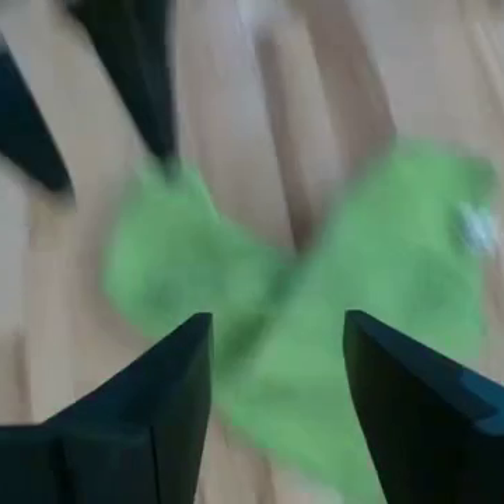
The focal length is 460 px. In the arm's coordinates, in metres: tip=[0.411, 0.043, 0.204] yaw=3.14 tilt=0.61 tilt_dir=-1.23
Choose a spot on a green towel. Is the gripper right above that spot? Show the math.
Green towel: pixel (392, 263)
Where the gripper would land: (320, 343)
Gap right in the picture ≈ 0.049 m
Gap up in the picture ≈ 0.052 m
Picture right, in the arm's axes = (cos(yaw), sin(yaw)) = (cos(3.14), sin(3.14)) = (-1.000, 0.002)
Picture up, in the arm's axes = (-sin(yaw), cos(yaw)) = (-0.002, -1.000)
Move = gap right · picture right + gap up · picture up = 0.049 · (-1.000, 0.002) + 0.052 · (-0.002, -1.000) = (-0.049, -0.052) m
Goal = tip + move = (0.411, 0.043) + (-0.049, -0.052) = (0.362, -0.009) m
Distance to move = √((-0.049)² + (-0.052)²) = 0.071 m
Lined up (within 0.02 m)? 0.071 ≥ 0.02, so no
